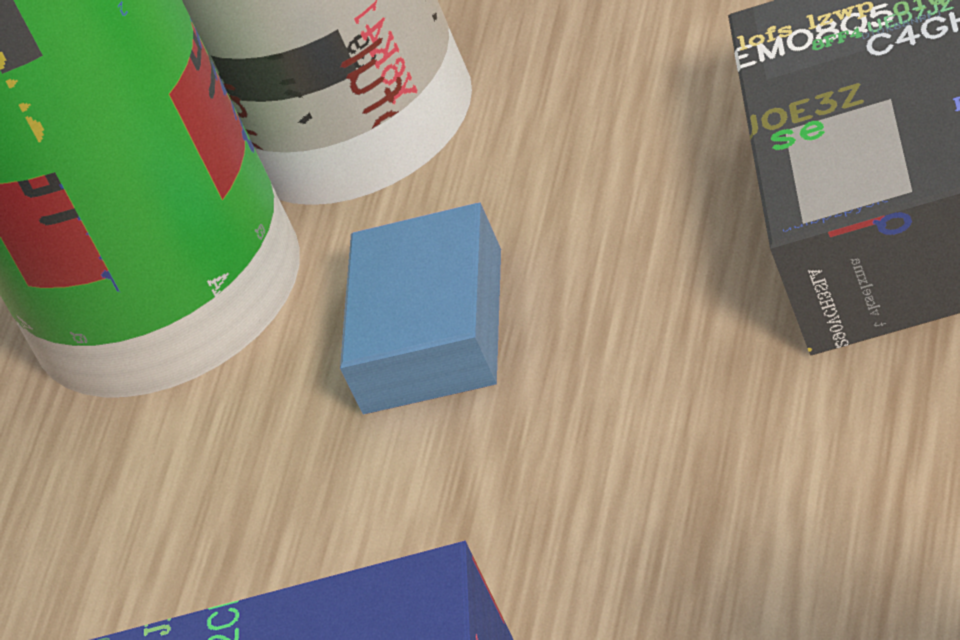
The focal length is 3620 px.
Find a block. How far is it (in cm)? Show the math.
Pixel: (422, 309)
Edges: (343, 326), (499, 290)
Size in pixels = √((499 − 343)² + (326 − 290)²) = 160 px
Physical size ≈ 3.2 cm
Depth = focal length × physical size ÷ size in pixels = 3620 × 3.2 ÷ 160 = 72.4 cm
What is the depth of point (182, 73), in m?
0.70
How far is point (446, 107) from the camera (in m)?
0.76
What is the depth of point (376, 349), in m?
0.69
